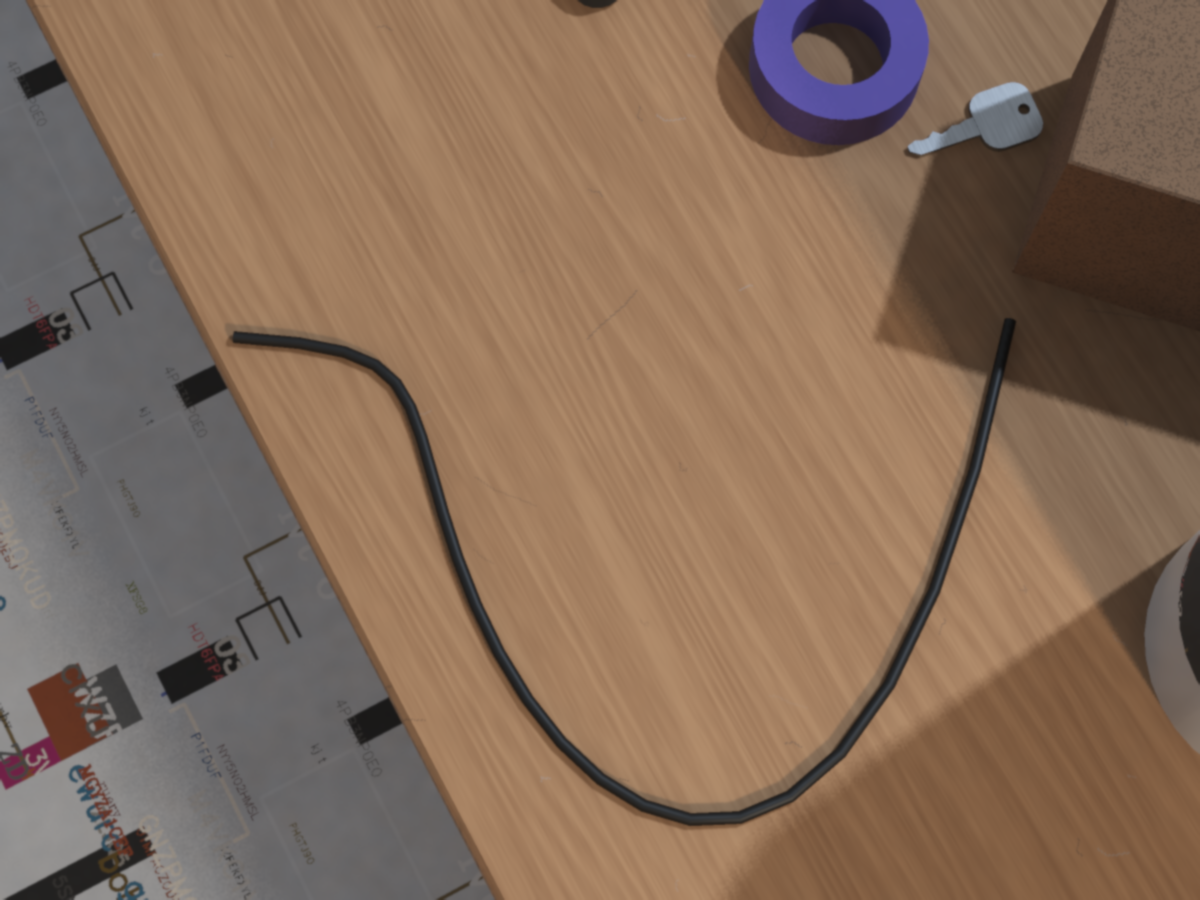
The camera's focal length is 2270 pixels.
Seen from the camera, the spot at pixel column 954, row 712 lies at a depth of 682 mm.
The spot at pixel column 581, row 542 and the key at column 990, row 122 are 193 mm apart.
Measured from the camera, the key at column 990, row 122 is 736 mm away.
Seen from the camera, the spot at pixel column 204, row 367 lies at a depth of 1368 mm.
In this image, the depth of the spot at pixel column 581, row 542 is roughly 696 mm.
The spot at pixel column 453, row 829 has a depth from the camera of 1289 mm.
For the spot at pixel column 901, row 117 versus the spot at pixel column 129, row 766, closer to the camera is the spot at pixel column 901, row 117.
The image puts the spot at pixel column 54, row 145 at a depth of 1410 mm.
